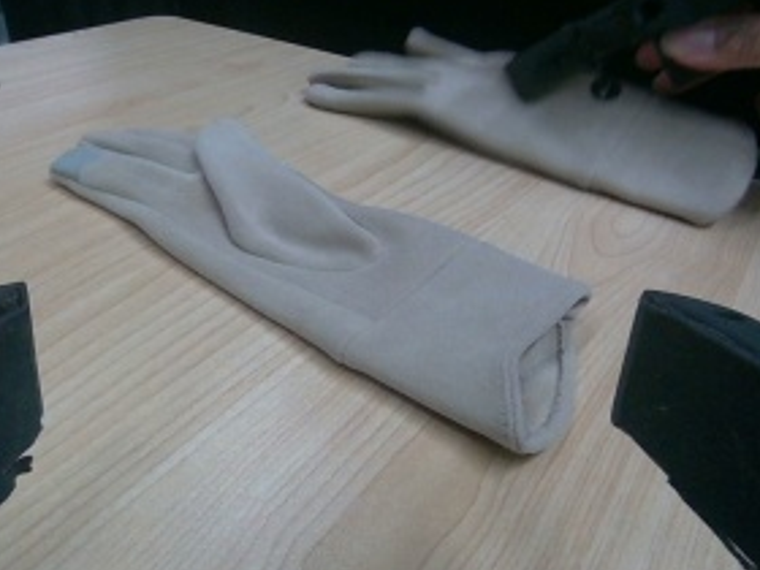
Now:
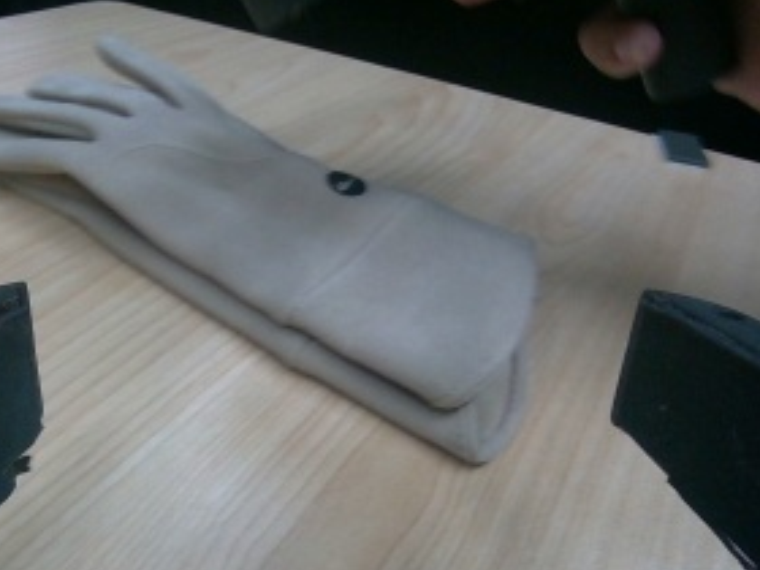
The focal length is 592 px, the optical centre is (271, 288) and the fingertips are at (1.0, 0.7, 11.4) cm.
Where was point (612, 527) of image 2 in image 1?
[661, 539]
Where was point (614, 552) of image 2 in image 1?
[664, 563]
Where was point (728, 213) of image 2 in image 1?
out of view
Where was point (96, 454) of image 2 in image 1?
[149, 444]
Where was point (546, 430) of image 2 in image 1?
[595, 440]
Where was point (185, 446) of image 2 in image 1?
[235, 439]
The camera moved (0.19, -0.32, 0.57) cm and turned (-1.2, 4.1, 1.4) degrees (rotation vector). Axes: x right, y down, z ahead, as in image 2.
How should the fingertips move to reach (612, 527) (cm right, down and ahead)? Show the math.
In image 1: (661, 539)
Lens distortion: small
Corrected for the turn = (661, 539) rotated by (1.2, -4.1, -1.4) degrees = (605, 506)
Shift in y = 506 - 527 = -21 px
Pixels from centre = 506 - 288 = 218 px
Depth = (focal length * move down - pixels from centre * move ahead) / shift = (592 * (-0.32) - 218 * 0.57) / (-21) = (-189.44 - 124.26) / (-21) = -313.7 / (-21) = 14.9 cm
Right of the camera = (x - centre x) * depth / focal length = (612 - 271) * 14.9 / 592 = 8.6 cm
Down from the camera = (y - centre y) * depth / focal length = (527 - 288) * 14.9 / 592 = 6.0 cm
Offset = (right, down, depth) - fingertips = (8.6, 6.0, 14.9) - (1.0, 0.7, 11.4) = (7.6, 5.3, 3.5) cm
Between the fingers? no
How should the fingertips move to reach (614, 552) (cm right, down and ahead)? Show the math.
In image 1: (664, 563)
Lens distortion: small
Corrected for the turn = (664, 563) rotated by (1.2, -4.1, -1.4) degrees = (608, 528)
Shift in y = 528 - 552 = -24 px
Pixels from centre = 528 - 288 = 240 px
Depth = (focal length * move down - pixels from centre * move ahead) / shift = (592 * (-0.32) - 240 * 0.57) / (-24) = (-189.44 - 136.8) / (-24) = -326.24 / (-24) = 13.6 cm
Right of the camera = (x - centre x) * depth / focal length = (614 - 271) * 13.6 / 592 = 7.9 cm
Down from the camera = (y - centre y) * depth / focal length = (552 - 288) * 13.6 / 592 = 6.1 cm
Offset = (right, down, depth) - fingertips = (7.9, 6.1, 13.6) - (1.0, 0.7, 11.4) = (6.9, 5.4, 2.2) cm
Between the fingers? no
